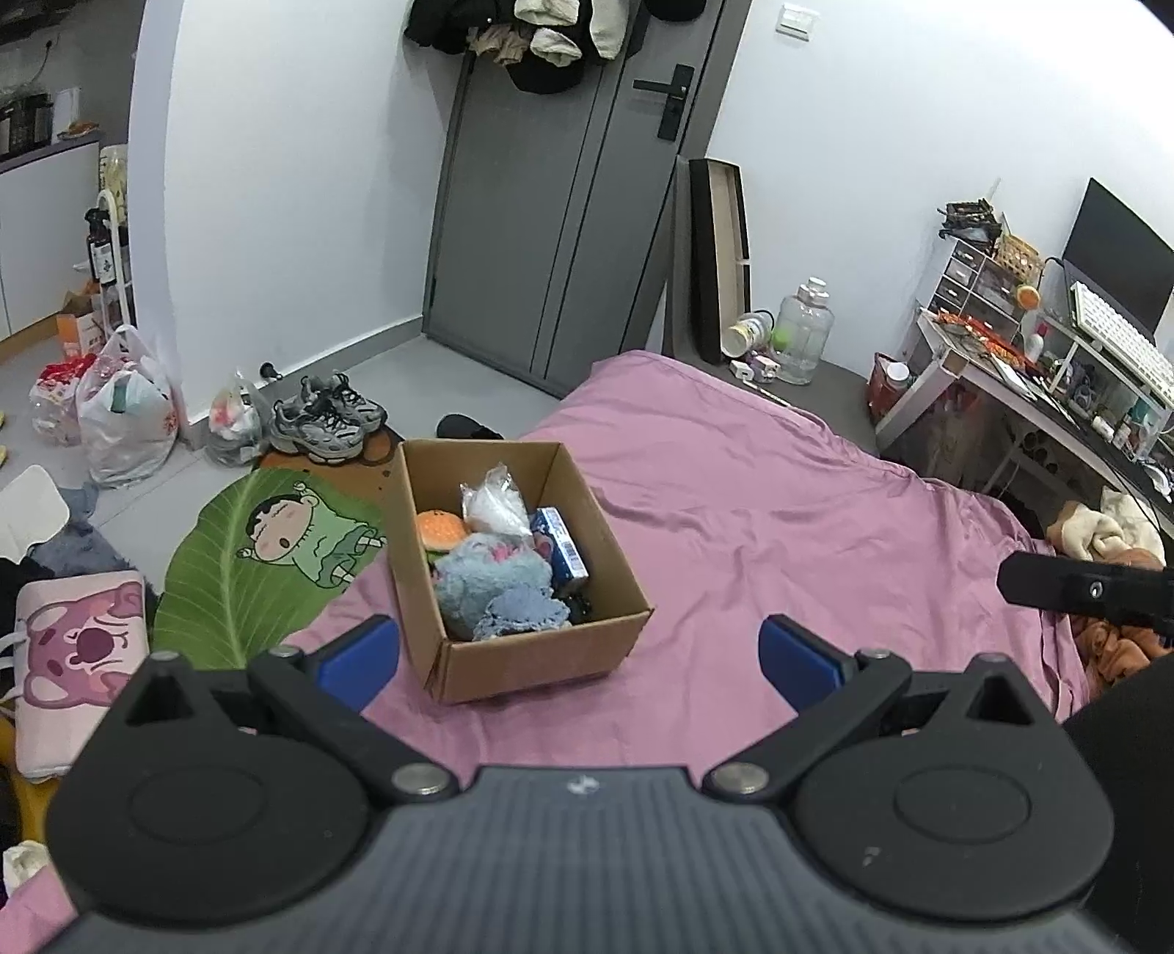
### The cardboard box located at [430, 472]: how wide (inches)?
7.1

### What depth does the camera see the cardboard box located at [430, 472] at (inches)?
18.7

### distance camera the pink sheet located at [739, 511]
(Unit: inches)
25.2

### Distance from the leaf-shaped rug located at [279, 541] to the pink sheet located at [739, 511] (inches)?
35.5

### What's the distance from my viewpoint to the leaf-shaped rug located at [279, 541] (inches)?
39.8

